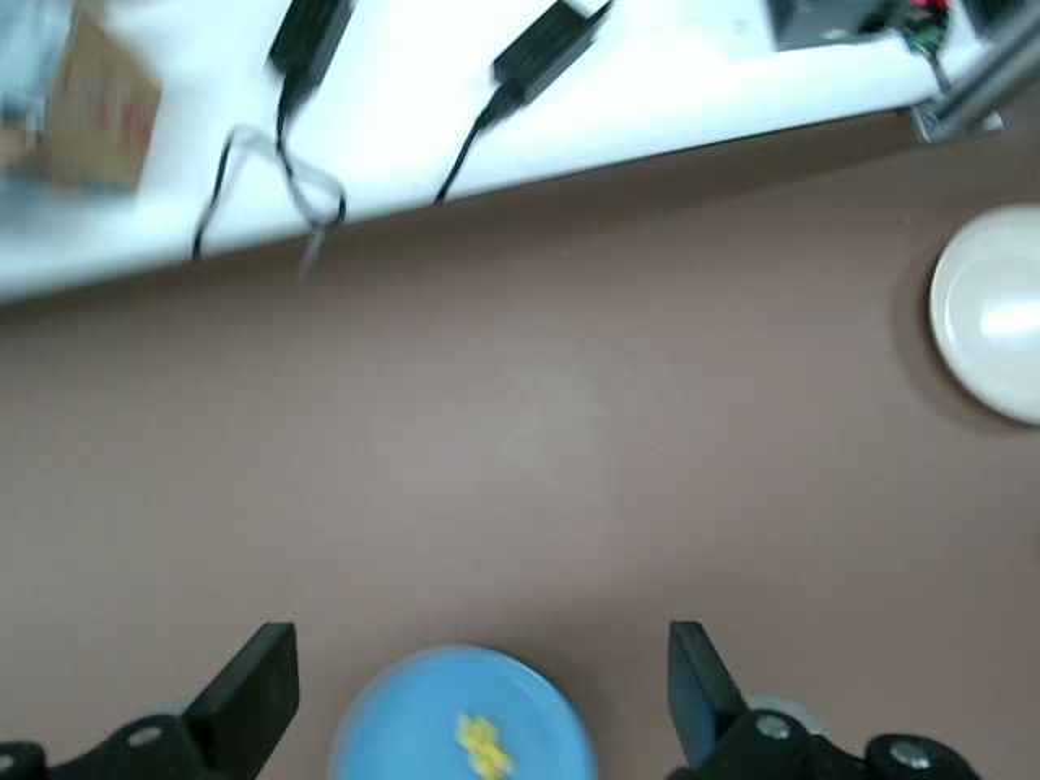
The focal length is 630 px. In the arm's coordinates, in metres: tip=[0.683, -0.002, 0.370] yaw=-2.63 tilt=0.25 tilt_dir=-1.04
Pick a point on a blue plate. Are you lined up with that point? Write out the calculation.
Blue plate: at (452, 714)
Going straight down, the gripper lands at: (518, 540)
Offset right in the picture ≈ -0.055 m
Offset up in the picture ≈ -0.137 m
Picture right, in the arm's axes = (cos(yaw), sin(yaw)) = (cos(-2.63), sin(-2.63)) = (-0.872, -0.490)
Picture up, in the arm's axes = (-sin(yaw), cos(yaw)) = (0.490, -0.872)
Move = offset right × picture right + offset up × picture up = -0.055 × (-0.872, -0.490) + (-0.137) × (0.490, -0.872) = (-0.019, 0.146) m
New position = tip + move = (0.683, -0.002) + (-0.019, 0.146) = (0.664, 0.144) m
Distance to move = √((-0.019)² + 0.146²) = 0.147 m
Lined up (within 0.02 m)? 0.147 ≥ 0.02, so no
